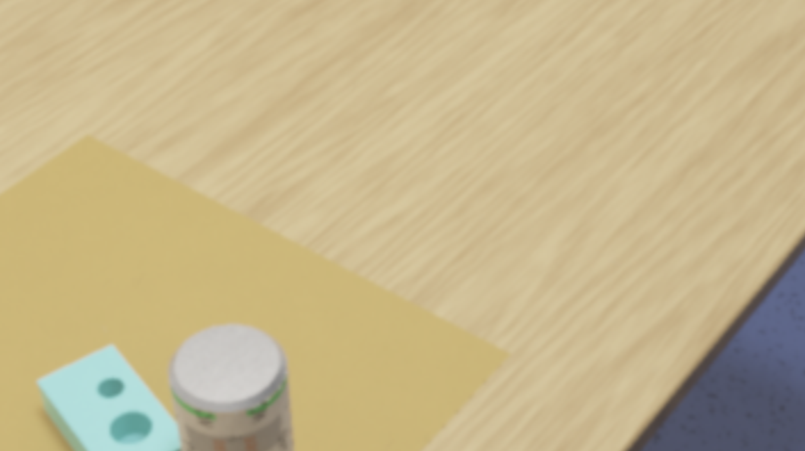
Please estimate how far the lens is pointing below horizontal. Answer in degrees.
42°

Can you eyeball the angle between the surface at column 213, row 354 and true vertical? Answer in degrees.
90°

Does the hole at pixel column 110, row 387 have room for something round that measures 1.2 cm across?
yes

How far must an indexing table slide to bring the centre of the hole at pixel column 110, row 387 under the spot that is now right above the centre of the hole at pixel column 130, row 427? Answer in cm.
3.7 cm

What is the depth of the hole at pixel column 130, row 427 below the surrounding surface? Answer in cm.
2.2 cm

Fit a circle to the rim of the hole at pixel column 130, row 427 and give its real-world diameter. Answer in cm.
2.7 cm

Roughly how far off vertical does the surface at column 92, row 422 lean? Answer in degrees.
90°

